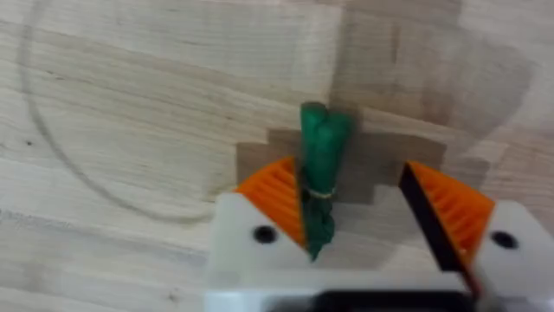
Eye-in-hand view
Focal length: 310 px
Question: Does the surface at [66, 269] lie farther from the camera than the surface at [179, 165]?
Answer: Yes.

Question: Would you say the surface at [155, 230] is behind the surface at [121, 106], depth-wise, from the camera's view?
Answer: Yes.

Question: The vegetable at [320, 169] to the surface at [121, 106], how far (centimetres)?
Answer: 12.6 cm.

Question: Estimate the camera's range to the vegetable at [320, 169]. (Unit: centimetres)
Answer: 19.1 cm.

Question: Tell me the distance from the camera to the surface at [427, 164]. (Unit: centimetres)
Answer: 19.6 cm.

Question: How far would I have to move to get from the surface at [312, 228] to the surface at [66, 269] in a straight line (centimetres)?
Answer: 21.1 cm.

